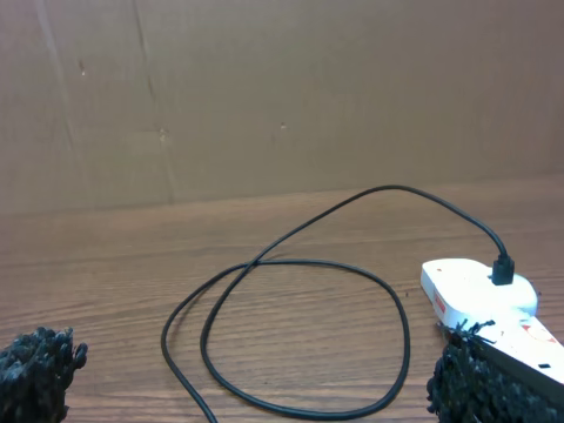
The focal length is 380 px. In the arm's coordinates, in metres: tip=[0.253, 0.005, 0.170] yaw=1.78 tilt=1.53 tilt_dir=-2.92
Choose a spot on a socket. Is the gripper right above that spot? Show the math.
Socket: pixel (475, 299)
Where the gripper would land: below the picture
Offset right in the picture ≈ 0.151 m
Offset up in the picture ≈ 0.161 m
Picture right, in the arm's axes = (cos(yaw), sin(yaw)) = (cos(1.78), sin(1.78)) = (-0.208, 0.978)
Picture up, in the arm's axes = (-sin(yaw), cos(yaw)) = (-0.978, -0.208)
Move = offset right × picture right + offset up × picture up = 0.151 × (-0.208, 0.978) + 0.161 × (-0.978, -0.208) = (-0.189, 0.114) m
Goal = tip + move = (0.253, 0.005) + (-0.189, 0.114) = (0.064, 0.119) m
Length of the move = √((-0.189)² + 0.114²) = 0.221 m
Lined up (within 0.02 m)? 0.221 ≥ 0.02, so no
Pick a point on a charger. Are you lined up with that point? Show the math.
Charger: pixel (287, 264)
Where the gripper would land: below the picture
Offset right in the picture ≈ 0.011 m
Offset up in the picture ≈ 0.305 m
Picture right, in the arm's axes = (cos(yaw), sin(yaw)) = (cos(1.78), sin(1.78)) = (-0.208, 0.978)
Picture up, in the arm's axes = (-sin(yaw), cos(yaw)) = (-0.978, -0.208)
Move = offset right × picture right + offset up × picture up = 0.011 × (-0.208, 0.978) + 0.305 × (-0.978, -0.208) = (-0.301, -0.053) m
Goal = tip + move = (0.253, 0.005) + (-0.301, -0.053) = (-0.048, -0.048) m
Length of the move = √((-0.301)² + (-0.053)²) = 0.306 m
Lined up (within 0.02 m)? 0.306 ≥ 0.02, so no
